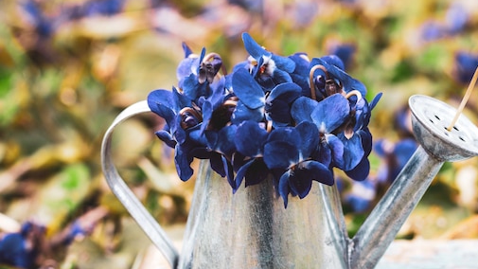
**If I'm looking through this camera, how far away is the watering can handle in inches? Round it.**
Close to 11 in.

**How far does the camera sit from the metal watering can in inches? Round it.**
It's about 10 in away.

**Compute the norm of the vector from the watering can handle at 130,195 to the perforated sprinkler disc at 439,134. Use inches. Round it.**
Best guess: 3 in.

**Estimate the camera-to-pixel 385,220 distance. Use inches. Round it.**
Around 10 in.

